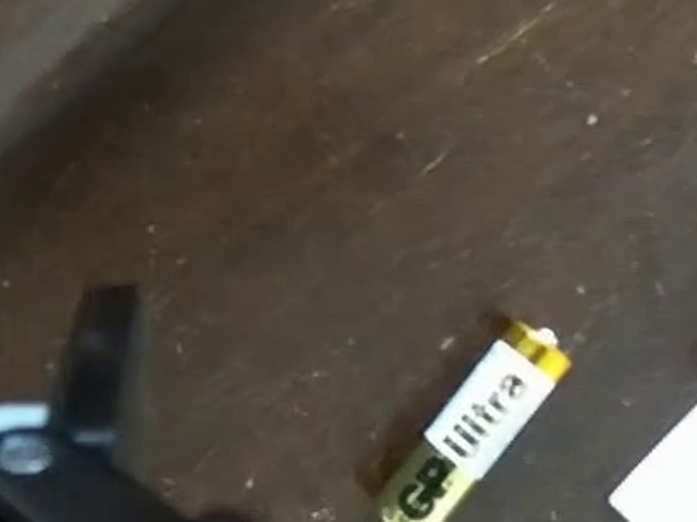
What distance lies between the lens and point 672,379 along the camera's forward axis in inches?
11.11

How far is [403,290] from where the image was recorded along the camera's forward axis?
0.858ft

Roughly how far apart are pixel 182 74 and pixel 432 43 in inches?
2.00

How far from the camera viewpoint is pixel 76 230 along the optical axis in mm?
241

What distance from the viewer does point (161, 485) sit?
0.844 ft

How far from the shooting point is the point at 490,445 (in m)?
0.27

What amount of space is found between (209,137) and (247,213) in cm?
1.7

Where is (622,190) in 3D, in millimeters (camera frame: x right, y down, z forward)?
(57, -15, 269)

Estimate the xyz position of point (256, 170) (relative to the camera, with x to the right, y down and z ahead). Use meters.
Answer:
(-0.019, -0.018, 0.248)

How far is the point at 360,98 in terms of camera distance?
25.0 cm

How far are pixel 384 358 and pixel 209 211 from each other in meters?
0.05

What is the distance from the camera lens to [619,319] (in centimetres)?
27.6

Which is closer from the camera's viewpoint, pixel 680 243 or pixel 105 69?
pixel 105 69

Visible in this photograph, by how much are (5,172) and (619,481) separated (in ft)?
0.49

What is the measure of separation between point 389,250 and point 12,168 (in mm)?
78

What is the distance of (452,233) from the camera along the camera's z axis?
262 mm

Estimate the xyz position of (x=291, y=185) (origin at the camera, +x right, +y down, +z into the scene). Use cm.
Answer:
(-1.2, -1.5, 25.0)

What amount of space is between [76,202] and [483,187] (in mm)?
83

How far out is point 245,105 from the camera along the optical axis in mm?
244
